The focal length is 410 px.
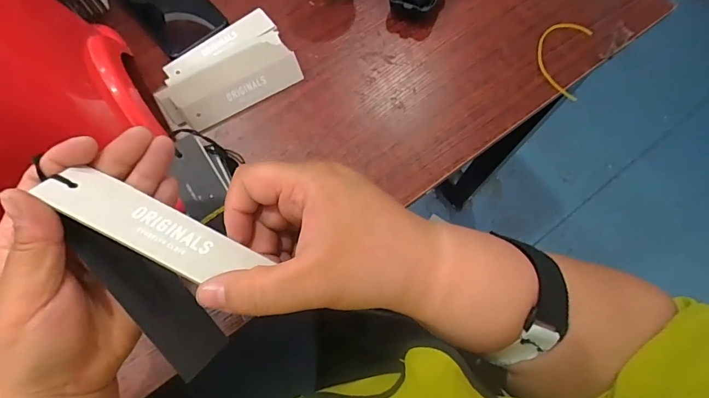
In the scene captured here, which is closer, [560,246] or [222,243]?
[222,243]

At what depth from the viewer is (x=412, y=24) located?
0.455m

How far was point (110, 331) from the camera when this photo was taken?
228 millimetres

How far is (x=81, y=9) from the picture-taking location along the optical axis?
0.458 m

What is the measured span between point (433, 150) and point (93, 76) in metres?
0.319

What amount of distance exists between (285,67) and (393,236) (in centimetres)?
28.6

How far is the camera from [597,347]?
24.9 cm

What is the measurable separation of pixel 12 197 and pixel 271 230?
12.0 centimetres

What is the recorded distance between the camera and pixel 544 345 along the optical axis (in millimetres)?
244

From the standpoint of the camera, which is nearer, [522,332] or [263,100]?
[522,332]

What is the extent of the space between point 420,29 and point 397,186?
186 mm

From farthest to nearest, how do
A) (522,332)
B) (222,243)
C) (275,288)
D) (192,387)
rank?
(192,387) → (522,332) → (222,243) → (275,288)

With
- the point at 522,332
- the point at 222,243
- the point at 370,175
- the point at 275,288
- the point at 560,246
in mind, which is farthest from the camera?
the point at 560,246

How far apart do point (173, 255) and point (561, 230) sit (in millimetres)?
1221

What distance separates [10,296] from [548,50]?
0.488m

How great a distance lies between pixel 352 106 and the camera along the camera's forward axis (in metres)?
0.428

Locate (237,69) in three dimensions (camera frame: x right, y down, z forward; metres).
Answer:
(-0.120, -0.132, 0.416)

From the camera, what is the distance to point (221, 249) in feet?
0.696

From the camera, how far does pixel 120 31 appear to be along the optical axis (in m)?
0.468

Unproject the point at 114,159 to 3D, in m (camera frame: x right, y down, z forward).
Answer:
(-0.129, -0.021, 0.218)

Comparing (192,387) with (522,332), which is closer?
(522,332)

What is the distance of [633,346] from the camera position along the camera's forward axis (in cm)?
25.2

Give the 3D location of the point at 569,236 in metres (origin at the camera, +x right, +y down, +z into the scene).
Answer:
(0.636, 0.111, 1.202)
